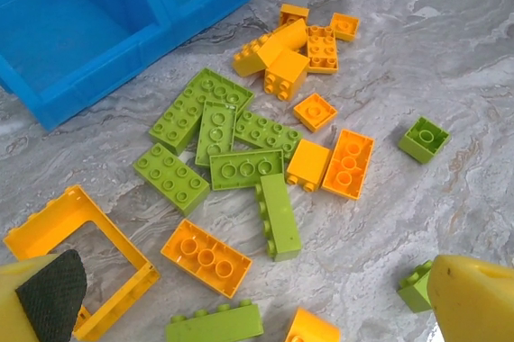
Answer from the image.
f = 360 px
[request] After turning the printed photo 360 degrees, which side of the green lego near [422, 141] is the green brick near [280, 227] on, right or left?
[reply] Left.
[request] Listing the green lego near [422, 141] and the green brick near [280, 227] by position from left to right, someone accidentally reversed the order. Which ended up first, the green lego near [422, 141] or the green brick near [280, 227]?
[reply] The green lego.
